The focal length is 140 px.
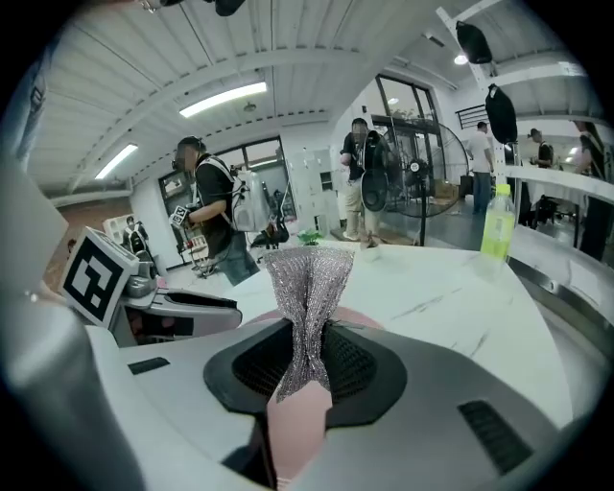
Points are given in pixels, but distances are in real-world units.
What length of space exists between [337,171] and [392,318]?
3.330 m

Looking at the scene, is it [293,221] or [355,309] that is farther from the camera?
[293,221]

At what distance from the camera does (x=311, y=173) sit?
9.386ft

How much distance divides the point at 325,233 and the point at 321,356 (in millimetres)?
3245

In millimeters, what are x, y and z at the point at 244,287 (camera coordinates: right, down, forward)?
(-188, 119, 390)

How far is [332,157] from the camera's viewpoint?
2886 millimetres

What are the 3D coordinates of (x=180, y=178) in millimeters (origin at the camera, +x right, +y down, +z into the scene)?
(-3225, -1711, 2720)

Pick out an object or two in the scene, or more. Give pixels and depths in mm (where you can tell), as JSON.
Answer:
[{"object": "pink plate", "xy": [298, 421]}, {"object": "scrubber", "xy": [307, 288], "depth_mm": 94}]

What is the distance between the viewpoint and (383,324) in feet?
0.659

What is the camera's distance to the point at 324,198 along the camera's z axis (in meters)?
3.077

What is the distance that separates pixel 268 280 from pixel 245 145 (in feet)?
12.512

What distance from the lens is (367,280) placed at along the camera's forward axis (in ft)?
1.045

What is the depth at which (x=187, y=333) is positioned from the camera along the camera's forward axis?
101 millimetres

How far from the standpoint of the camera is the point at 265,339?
0.222 ft

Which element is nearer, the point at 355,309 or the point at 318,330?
the point at 318,330

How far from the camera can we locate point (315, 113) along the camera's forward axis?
2.645 metres

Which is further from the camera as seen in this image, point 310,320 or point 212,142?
point 212,142

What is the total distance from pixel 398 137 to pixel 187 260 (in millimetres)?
6608
